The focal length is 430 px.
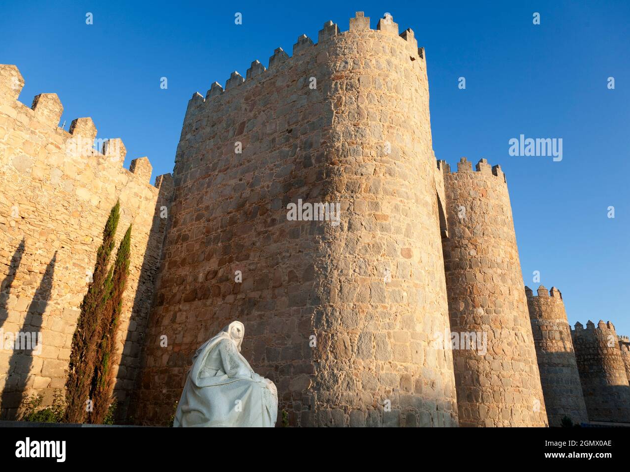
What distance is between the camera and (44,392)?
847 cm

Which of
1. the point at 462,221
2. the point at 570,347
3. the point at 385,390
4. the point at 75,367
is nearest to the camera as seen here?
the point at 385,390

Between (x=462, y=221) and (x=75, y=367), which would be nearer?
(x=75, y=367)

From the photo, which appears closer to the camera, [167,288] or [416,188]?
[416,188]

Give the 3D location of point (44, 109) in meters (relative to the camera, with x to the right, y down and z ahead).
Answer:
(-6.10, -2.85, 9.75)

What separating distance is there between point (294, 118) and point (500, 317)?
8.39 meters

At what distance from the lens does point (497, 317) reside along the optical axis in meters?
12.8

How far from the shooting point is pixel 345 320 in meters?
7.36

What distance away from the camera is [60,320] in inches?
357

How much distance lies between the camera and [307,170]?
355 inches

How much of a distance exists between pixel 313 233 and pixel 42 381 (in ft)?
20.0

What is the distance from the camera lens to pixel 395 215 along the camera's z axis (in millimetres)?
8294

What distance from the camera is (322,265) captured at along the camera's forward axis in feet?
26.0

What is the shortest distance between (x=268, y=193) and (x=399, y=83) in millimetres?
3778

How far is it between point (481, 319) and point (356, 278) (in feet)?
22.5

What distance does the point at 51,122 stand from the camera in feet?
32.1

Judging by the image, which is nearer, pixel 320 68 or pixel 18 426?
pixel 18 426

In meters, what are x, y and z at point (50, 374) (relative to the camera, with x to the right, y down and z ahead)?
(-5.30, 2.79, 8.67)

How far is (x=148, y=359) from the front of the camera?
10307 mm

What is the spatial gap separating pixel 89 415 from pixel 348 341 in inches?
213

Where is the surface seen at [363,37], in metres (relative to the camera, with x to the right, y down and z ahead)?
(1.08, -4.44, 9.67)

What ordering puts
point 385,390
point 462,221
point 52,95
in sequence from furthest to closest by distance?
point 462,221
point 52,95
point 385,390

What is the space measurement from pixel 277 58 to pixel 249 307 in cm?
636
